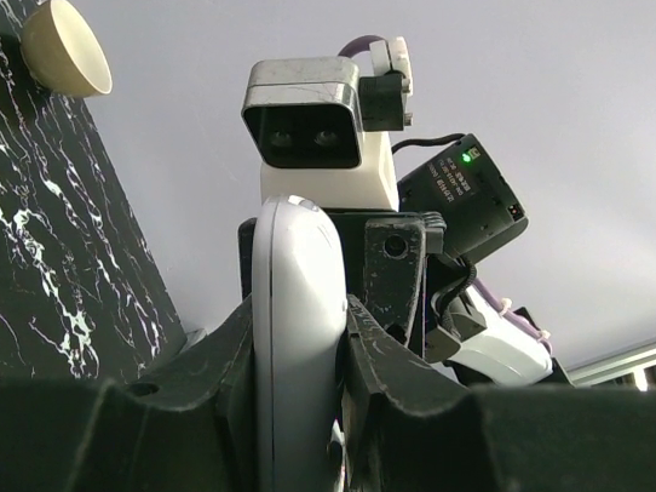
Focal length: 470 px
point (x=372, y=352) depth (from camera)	95 millimeters
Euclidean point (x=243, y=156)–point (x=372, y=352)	676 millimeters
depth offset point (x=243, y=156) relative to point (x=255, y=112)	564 millimeters
